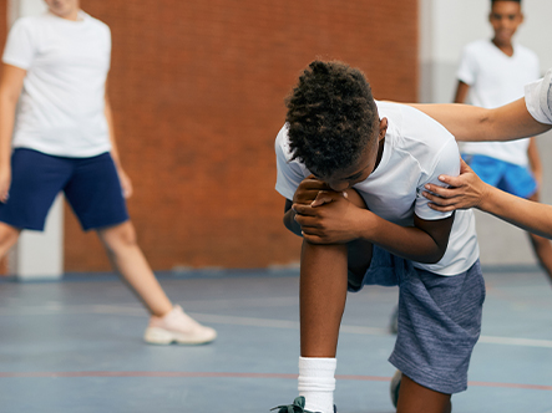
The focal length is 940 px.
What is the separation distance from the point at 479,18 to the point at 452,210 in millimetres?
8792

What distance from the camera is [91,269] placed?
26.4 feet

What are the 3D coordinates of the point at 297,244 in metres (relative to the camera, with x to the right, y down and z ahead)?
(0.21, 0.37, 9.21)

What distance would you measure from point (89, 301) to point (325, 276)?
4.09m

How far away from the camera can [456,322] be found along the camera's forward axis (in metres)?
2.20

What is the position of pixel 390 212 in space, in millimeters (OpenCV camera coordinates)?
(251, 12, 2041)

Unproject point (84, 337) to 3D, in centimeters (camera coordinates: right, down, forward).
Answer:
(-82, 56, 406)

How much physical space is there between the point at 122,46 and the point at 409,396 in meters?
6.41

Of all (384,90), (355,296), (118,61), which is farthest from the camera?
(384,90)

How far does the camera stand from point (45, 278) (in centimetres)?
769

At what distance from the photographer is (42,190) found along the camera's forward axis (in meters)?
3.63

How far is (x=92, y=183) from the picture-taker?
3.75m

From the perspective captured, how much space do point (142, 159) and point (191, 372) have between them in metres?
5.27

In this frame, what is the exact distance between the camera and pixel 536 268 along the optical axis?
1064 centimetres

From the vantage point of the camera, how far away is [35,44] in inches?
145

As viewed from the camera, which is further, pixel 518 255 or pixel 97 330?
pixel 518 255

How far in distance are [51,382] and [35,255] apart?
16.1ft

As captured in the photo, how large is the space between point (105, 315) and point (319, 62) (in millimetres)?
3533

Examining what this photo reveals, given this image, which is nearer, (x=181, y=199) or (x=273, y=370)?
(x=273, y=370)

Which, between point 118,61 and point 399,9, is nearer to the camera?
point 118,61

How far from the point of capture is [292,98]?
1738 millimetres

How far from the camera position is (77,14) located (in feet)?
12.6

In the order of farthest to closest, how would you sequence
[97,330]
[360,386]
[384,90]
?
[384,90], [97,330], [360,386]
